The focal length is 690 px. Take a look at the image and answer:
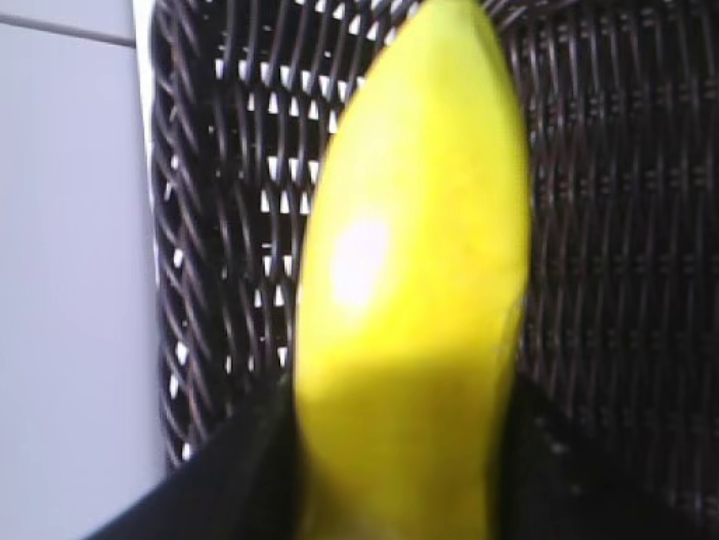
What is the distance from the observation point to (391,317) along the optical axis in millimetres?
88

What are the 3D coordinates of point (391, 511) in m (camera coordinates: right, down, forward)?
(0.004, 0.032, 0.094)

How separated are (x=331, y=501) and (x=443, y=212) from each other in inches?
1.67

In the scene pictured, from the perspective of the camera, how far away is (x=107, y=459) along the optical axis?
48.4 centimetres

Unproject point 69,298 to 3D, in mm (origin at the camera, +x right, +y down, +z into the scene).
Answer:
(-196, 19, 476)

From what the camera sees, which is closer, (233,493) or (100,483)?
(233,493)

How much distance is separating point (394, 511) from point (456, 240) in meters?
0.038

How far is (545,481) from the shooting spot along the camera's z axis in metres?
0.088

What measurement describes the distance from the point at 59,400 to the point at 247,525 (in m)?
0.430

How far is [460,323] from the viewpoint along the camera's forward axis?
89 millimetres

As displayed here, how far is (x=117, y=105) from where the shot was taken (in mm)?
509

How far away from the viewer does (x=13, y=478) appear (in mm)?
443

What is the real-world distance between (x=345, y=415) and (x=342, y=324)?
0.040 feet

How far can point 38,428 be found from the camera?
455 millimetres

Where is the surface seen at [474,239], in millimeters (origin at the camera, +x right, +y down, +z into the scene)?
(15, -4, 87)

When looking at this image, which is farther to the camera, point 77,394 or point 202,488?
point 77,394

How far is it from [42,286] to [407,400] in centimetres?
43.1

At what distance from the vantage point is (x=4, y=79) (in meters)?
0.454

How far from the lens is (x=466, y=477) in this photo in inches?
3.73

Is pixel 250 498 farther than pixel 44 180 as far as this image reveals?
No
